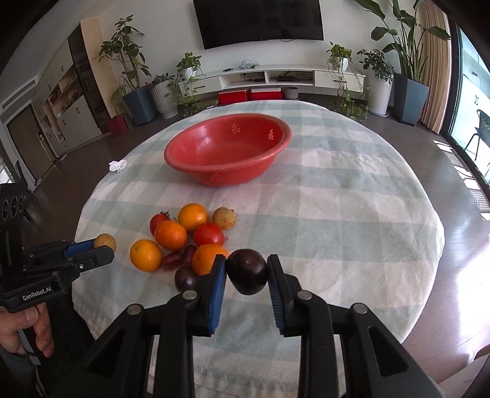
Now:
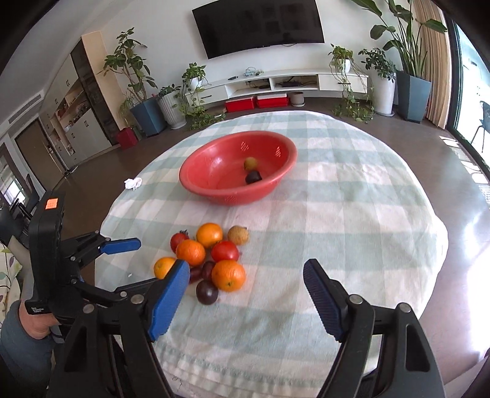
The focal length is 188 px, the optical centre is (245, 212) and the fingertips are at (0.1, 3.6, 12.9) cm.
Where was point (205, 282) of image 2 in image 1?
[185, 268]
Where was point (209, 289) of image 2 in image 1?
[189, 276]
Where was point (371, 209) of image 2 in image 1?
[369, 197]
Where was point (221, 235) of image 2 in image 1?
[205, 217]
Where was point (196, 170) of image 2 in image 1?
[182, 148]
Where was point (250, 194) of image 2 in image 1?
[239, 172]
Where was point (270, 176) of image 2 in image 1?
[261, 154]
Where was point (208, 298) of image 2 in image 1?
[188, 287]
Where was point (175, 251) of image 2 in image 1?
[154, 232]
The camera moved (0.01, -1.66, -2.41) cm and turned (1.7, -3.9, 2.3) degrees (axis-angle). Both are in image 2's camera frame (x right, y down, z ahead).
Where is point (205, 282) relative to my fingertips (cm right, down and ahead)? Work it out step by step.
In image 1: (185, 268)
Lens distortion: small
Without the rotation = (185, 268) rotated by (-1.7, 3.9, -2.3) degrees = (201, 275)
Parallax in y = 275 - 282 = -7 px, too small to triangulate
Estimated depth ≈ 20.2 cm
Right of the camera ≈ -4.6 cm
Down from the camera ≈ 8.0 cm
Offset = (right, down, depth) - fingertips = (-4.6, 8.0, 20.2) - (0.1, 3.6, 12.9) = (-4.7, 4.4, 7.3) cm
Is that point where the fingertips would close? no
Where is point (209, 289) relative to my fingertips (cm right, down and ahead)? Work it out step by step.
In image 1: (189, 276)
Lens distortion: small
Without the rotation = (189, 276) rotated by (-1.7, 3.9, -2.3) degrees = (205, 283)
Parallax in y = 283 - 289 = -6 px, too small to triangulate
Estimated depth ≈ 19.5 cm
Right of the camera ≈ -4.1 cm
Down from the camera ≈ 8.5 cm
Offset = (right, down, depth) - fingertips = (-4.1, 8.5, 19.5) - (0.1, 3.6, 12.9) = (-4.2, 4.9, 6.6) cm
Is that point where the fingertips would close? no
